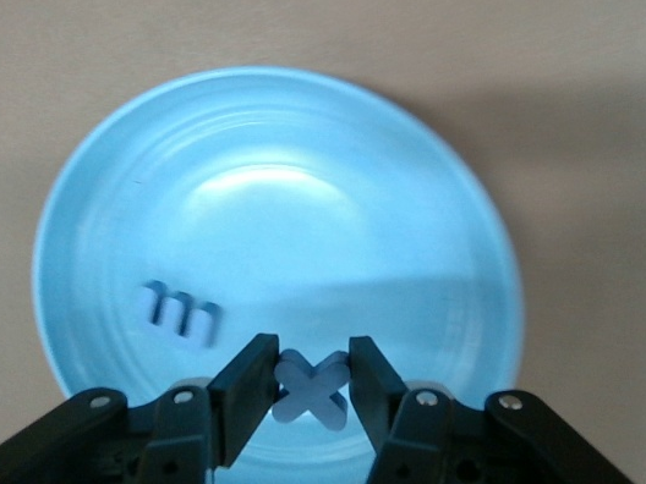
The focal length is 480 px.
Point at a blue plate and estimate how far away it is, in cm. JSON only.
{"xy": [269, 199], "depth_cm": 20.4}
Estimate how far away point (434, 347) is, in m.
0.204
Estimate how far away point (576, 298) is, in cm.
20.1
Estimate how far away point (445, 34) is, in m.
0.187
